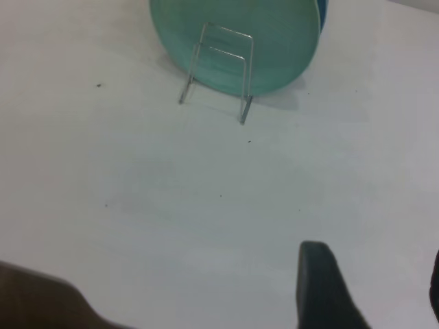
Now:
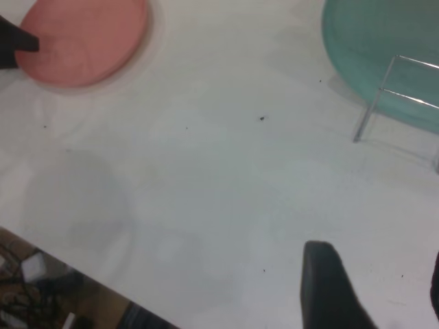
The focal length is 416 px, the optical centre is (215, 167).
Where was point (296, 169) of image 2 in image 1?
[133, 124]
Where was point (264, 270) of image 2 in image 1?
[108, 205]
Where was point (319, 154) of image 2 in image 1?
[152, 113]
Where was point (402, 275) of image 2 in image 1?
[221, 196]
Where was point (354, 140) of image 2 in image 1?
[179, 102]
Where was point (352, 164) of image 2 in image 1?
[179, 120]
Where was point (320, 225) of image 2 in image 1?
[156, 165]
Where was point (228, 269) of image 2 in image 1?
[73, 209]
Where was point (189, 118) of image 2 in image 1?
[27, 84]
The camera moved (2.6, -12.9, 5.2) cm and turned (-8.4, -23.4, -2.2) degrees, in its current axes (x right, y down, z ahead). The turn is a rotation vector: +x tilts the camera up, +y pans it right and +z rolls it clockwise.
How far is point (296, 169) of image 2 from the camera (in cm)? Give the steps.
Same point in image 1: (133, 124)
Lens distortion: small
Without the rotation = (133, 124) rotated by (8.4, 23.4, 2.2) degrees = (309, 60)
Shift in y = 60 - 169 = -109 px
Pixels from centre = 60 - 167 = -107 px
Depth = (focal length · move down - pixels from centre · move ahead) / shift = (416 · (-12.9) - (-107) · 5.2) / (-109) = (-5366.4 - (-556.4)) / (-109) = -4810 / (-109) = 44.1 cm
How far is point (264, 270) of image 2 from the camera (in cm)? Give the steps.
Same point in image 1: (108, 205)
Lens distortion: small
Without the rotation = (108, 205) rotated by (8.4, 23.4, 2.2) degrees = (281, 142)
Shift in y = 142 - 270 = -128 px
Pixels from centre = 142 - 167 = -25 px
Depth = (focal length · move down - pixels from centre · move ahead) / shift = (416 · (-12.9) - (-25) · 5.2) / (-128) = (-5366.4 - (-130)) / (-128) = -5236.4 / (-128) = 40.9 cm
